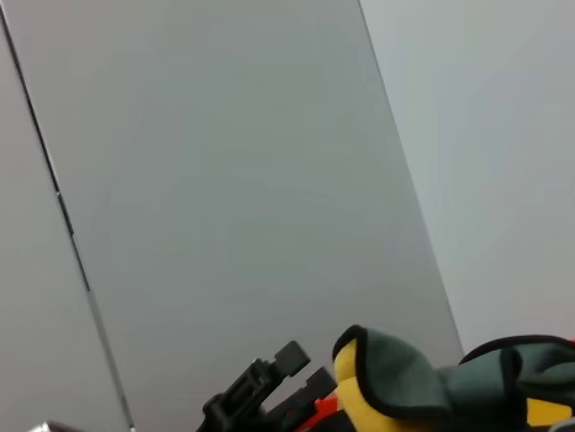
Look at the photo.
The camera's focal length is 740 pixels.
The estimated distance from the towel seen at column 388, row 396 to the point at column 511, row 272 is 275 millimetres.
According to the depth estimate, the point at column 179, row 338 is 798 millimetres from the camera.
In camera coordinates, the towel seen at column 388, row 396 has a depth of 567 millimetres.
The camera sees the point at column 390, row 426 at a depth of 563 millimetres.
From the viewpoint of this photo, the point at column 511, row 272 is 777 millimetres away.
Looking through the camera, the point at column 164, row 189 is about 816 millimetres away.
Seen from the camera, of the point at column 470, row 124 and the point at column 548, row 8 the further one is the point at column 470, row 124.
